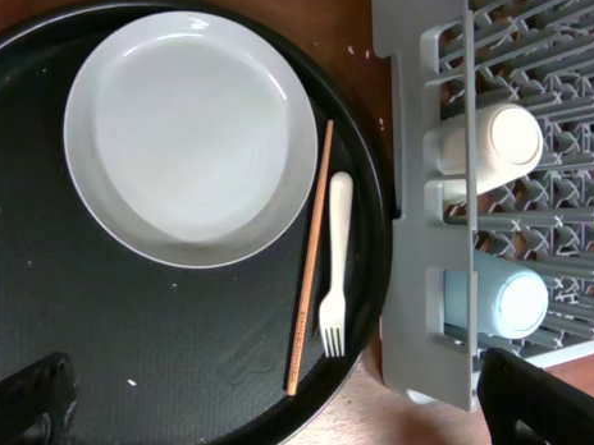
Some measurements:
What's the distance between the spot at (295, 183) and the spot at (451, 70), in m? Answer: 0.146 meters
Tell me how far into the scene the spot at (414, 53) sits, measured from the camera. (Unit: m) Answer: 0.344 meters
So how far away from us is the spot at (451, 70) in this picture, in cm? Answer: 31.8 centimeters
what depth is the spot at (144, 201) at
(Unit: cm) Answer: 30.4 centimeters
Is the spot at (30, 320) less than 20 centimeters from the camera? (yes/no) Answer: No
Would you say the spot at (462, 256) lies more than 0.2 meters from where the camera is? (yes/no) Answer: Yes
